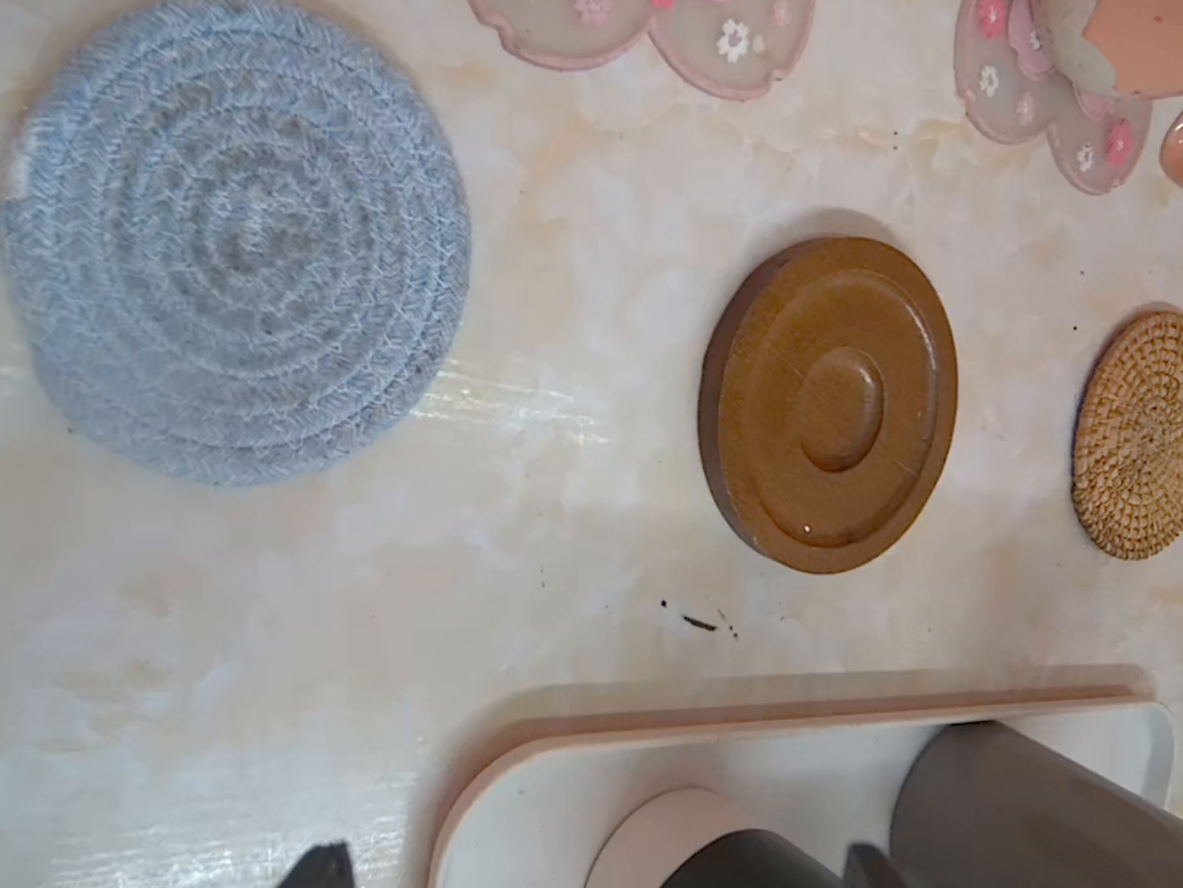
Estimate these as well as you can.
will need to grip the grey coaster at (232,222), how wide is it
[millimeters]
around 104 millimeters

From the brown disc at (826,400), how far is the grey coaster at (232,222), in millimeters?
around 193 millimeters

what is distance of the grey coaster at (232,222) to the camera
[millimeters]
around 198 millimeters

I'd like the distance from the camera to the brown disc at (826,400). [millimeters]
around 291 millimeters

